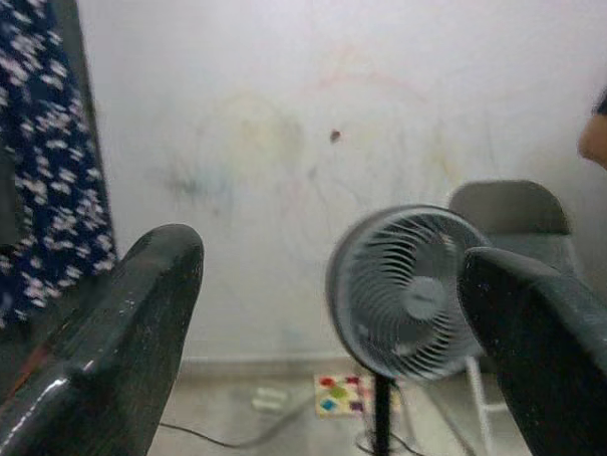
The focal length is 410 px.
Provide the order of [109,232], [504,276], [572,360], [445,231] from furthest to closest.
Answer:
[109,232] → [445,231] → [504,276] → [572,360]

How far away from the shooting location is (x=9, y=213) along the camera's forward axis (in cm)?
77.2

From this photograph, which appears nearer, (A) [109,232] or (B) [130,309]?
(B) [130,309]

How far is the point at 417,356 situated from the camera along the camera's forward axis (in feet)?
1.995

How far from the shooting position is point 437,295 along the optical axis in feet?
1.980

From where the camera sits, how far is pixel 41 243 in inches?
36.30

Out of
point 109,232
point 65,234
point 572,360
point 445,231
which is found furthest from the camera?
point 109,232

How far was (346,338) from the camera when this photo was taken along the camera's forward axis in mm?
580

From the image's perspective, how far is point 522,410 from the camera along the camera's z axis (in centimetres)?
7.6

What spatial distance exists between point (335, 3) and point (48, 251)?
0.981 metres

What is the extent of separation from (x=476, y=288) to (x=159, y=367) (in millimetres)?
71

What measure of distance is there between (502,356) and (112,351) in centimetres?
7.3

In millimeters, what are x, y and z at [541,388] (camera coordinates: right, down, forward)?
(41, 28, 70)

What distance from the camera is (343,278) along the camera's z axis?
0.577 meters

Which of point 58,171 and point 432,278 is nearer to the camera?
point 432,278

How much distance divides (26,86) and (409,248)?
0.834 metres

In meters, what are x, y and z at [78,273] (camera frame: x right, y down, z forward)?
(-0.582, 0.118, 1.057)

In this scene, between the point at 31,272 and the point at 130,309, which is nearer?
the point at 130,309

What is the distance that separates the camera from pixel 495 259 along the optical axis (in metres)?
0.089

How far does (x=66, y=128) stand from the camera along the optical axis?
0.954 m

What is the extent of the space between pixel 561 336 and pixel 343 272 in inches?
20.25

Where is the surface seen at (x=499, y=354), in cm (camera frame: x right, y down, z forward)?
(4.1, 2.6, 8.5)

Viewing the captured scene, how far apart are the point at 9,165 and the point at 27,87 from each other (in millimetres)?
177
